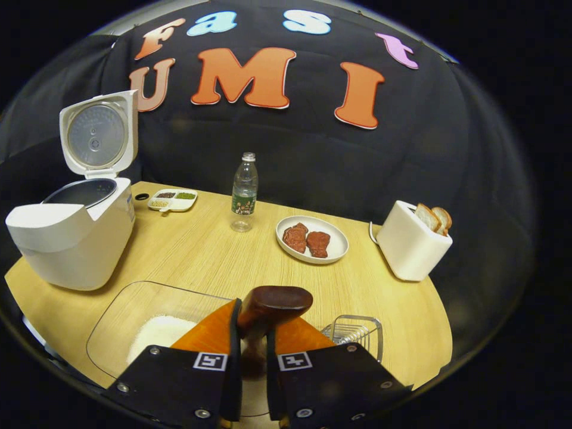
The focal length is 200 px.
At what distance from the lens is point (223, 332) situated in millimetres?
85

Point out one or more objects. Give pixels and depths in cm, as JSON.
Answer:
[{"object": "rice container", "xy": [147, 325], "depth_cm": 18.0}, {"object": "tabletop", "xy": [201, 250], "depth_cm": 40.4}, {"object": "wooden spoon", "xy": [274, 302], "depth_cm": 7.9}]

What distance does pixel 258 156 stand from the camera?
2.198 ft

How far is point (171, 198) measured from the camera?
0.58 meters

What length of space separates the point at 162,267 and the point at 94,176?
34.0 cm

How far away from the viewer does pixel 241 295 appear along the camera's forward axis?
313 millimetres

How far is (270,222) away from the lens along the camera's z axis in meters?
0.59

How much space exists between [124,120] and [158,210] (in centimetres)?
35.7

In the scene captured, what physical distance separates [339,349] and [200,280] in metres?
0.33

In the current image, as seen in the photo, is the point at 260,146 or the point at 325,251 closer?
the point at 325,251

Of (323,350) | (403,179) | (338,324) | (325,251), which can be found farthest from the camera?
(403,179)

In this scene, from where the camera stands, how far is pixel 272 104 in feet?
1.82

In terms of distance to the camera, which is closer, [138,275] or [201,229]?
[138,275]

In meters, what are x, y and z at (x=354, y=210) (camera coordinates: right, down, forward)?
(0.282, -0.021, 0.749)

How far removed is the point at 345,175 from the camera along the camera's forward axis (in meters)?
0.68

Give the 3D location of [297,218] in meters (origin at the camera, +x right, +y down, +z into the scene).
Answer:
(0.037, 0.016, 0.596)

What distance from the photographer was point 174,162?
0.70 meters

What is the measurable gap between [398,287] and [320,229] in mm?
307
